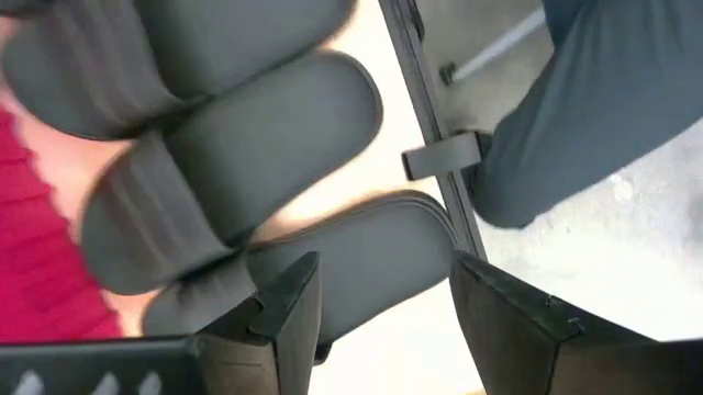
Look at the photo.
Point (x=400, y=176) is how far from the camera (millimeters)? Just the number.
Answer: 280
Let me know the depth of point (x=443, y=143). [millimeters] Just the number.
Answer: 266
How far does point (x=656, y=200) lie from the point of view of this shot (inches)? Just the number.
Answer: 38.5
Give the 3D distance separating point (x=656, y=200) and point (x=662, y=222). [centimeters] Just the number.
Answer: 6.9
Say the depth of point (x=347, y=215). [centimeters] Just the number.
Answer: 28.1
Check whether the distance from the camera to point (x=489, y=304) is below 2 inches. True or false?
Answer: False
